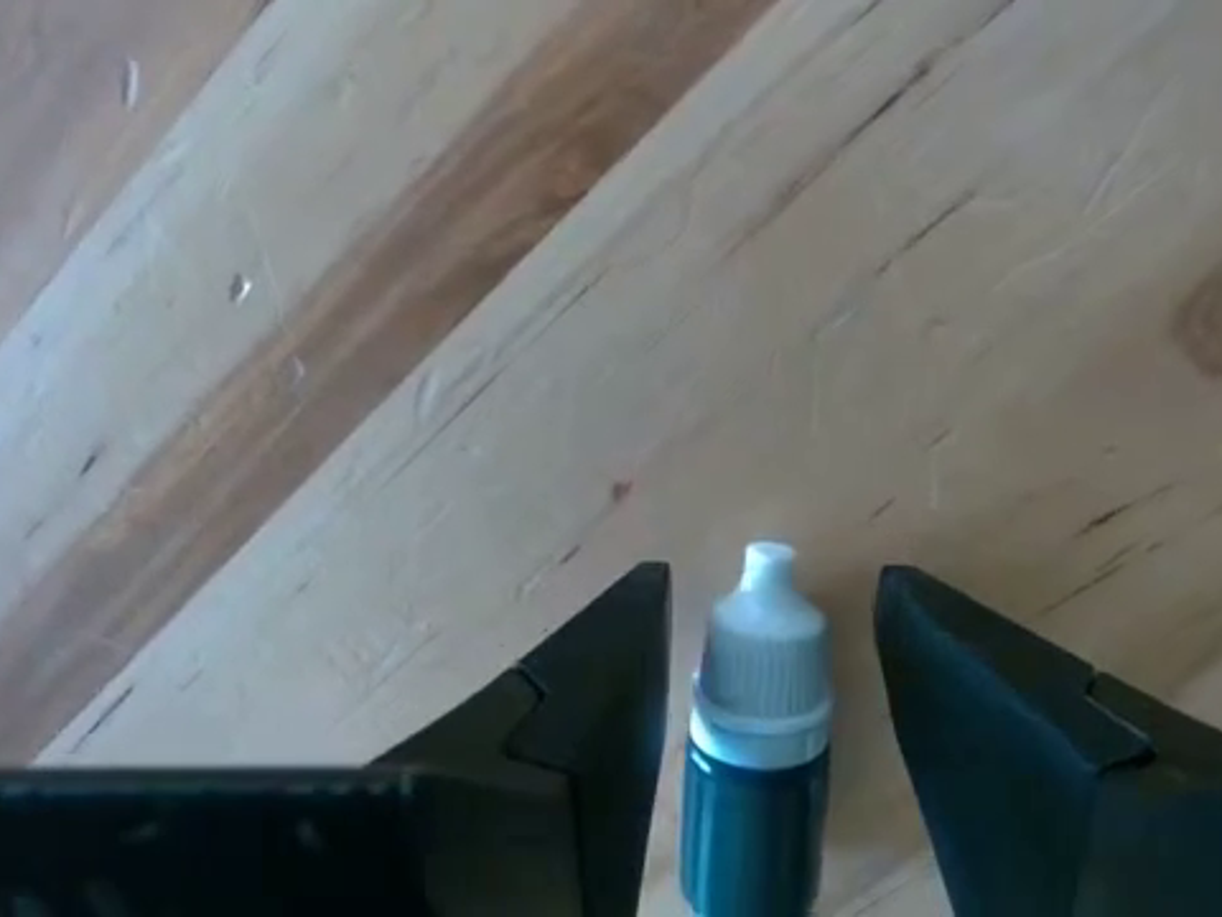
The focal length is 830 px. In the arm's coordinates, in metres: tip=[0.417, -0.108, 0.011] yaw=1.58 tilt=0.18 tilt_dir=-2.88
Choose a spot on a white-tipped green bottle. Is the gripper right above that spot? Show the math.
White-tipped green bottle: at (765, 696)
Spot straight below the gripper: (791, 608)
Gap right in the image ≈ -0.003 m
Gap up in the image ≈ -0.007 m
Image right, in the arm's axes = (cos(yaw), sin(yaw)) = (cos(1.58), sin(1.58)) = (-0.009, 1.000)
Image up, in the arm's axes = (-sin(yaw), cos(yaw)) = (-1.000, -0.009)
Move = gap right × image right + gap up × image up = -0.003 × (-0.009, 1.000) + (-0.007) × (-1.000, -0.009) = (0.007, -0.003) m
Target = tip + move = (0.417, -0.108) + (0.007, -0.003) = (0.424, -0.111) m
Length of the move = √(0.007² + (-0.003)²) = 0.008 m
Lined up (within 0.02 m)? 0.008 < 0.02, so yes
